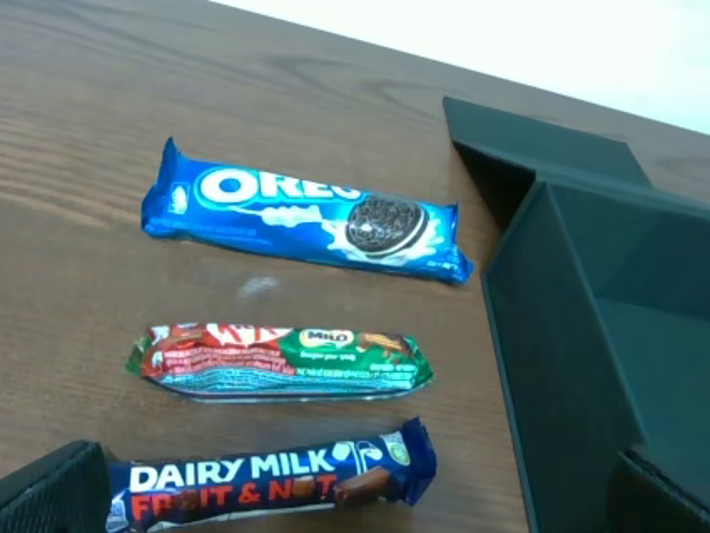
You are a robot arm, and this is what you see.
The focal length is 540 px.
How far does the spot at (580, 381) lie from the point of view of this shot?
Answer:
0.231 m
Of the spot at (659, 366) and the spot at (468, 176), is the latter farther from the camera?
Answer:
yes
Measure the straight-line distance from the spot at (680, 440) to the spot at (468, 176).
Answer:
0.237 m
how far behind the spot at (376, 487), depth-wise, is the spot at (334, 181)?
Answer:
0.175 m
